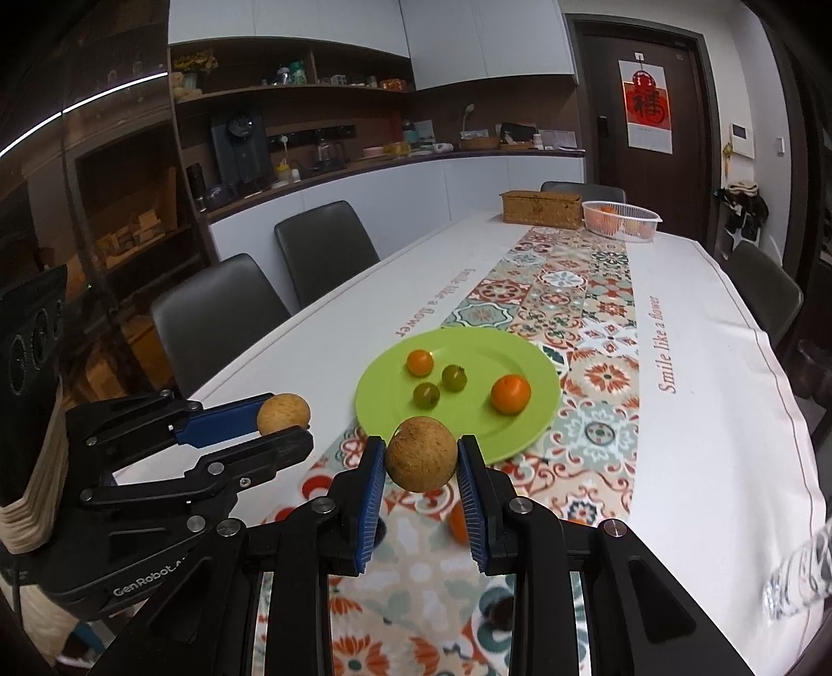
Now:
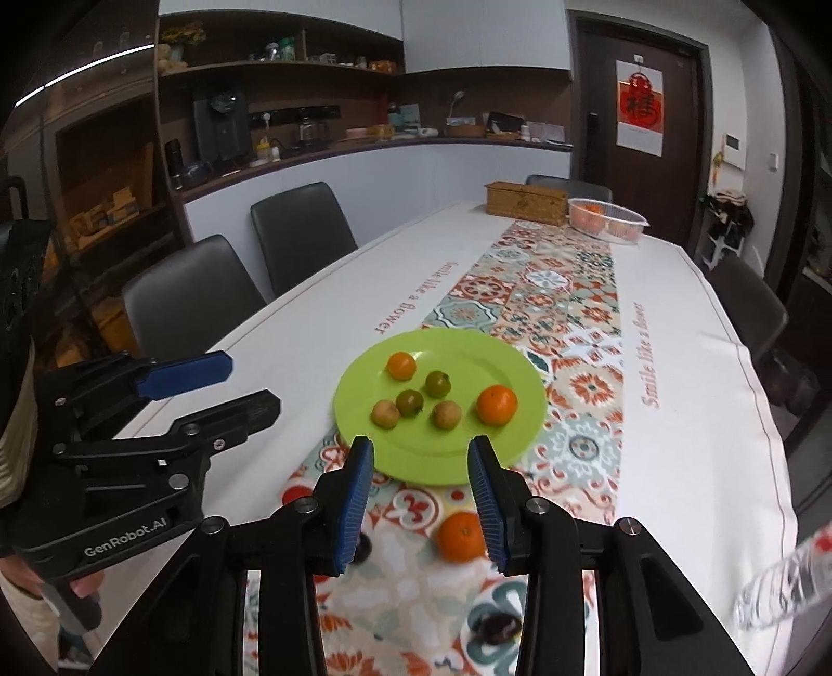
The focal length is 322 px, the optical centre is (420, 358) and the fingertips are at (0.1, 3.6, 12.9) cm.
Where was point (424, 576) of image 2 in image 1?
[437, 560]
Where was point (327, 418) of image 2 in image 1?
[348, 414]
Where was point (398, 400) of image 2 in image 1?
[415, 393]
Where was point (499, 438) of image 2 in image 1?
[511, 427]
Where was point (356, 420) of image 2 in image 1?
[375, 415]
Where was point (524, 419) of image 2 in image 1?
[538, 409]
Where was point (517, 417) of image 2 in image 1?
[530, 406]
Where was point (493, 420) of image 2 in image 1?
[507, 409]
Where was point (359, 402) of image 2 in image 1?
[378, 397]
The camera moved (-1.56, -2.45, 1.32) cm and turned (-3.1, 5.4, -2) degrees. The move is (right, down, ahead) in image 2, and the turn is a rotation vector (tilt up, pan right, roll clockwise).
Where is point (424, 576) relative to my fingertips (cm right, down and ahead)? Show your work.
Match in image 1: (437, 560)
Lens distortion: too large to triangulate
Depth by eye ≈ 20.2 cm
Right of the camera ≈ 0.2 cm
Down from the camera ≈ 16.5 cm
Offset = (right, down, depth) − fingertips = (0.2, 16.5, 20.2) − (0.1, 3.6, 12.9) = (0.1, 12.9, 7.3) cm
Between the fingers? no
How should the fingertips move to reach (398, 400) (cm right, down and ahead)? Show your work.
Match in image 1: (415, 393)
Lens distortion: small
Without the rotation = (415, 393) rotated by (3.1, -5.4, 2) degrees = (384, 375)
Disparity in y = 375 − 400 = -25 px
Pixels from centre = 375 − 358 = 17 px
Depth = (focal length × move down − pixels from centre × move ahead) / disparity = (322 × (-2.45) − 17 × 1.32) / (-25) = (-788.9 − 22.44) / (-25) = -811.34 / (-25) = 32.5 cm
Right of the camera = (x − centre x) × depth / focal length = (398 − 420) × 32.5 / 322 = -2.2 cm
Down from the camera = (y − centre y) × depth / focal length = (400 − 358) × 32.5 / 322 = 4.2 cm
Offset = (right, down, depth) − fingertips = (-2.2, 4.2, 32.5) − (0.1, 3.6, 12.9) = (-2.3, 0.6, 19.6) cm
Between the fingers? no
